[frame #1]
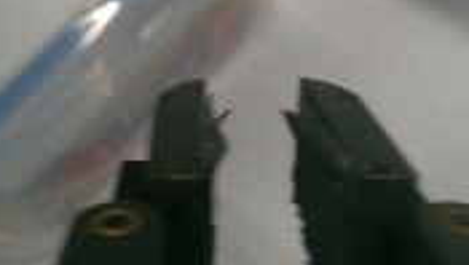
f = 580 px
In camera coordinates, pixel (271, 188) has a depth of 160mm.
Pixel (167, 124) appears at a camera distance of 91mm.
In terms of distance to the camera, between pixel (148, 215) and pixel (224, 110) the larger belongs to pixel (224, 110).
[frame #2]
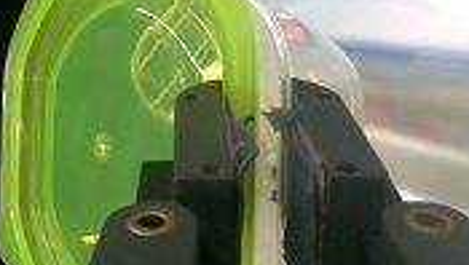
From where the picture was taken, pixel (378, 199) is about 81mm away.
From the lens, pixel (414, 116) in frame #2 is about 215mm away.
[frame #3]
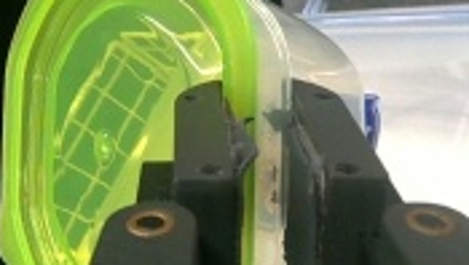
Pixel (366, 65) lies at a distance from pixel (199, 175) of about 129mm.
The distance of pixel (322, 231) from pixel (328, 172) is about 8mm.
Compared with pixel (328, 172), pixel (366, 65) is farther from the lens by 116mm.
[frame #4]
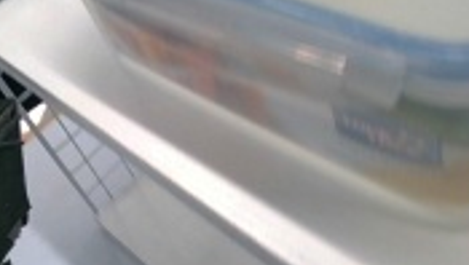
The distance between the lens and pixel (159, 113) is 228mm.
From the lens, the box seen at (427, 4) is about 130mm away.
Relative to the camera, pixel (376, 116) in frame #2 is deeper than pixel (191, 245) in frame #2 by 167mm.
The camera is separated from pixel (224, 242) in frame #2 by 83mm.
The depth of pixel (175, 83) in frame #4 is 229mm.
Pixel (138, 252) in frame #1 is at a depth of 66mm.
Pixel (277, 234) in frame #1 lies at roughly 155mm from the camera.
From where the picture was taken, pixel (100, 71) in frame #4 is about 260mm away.
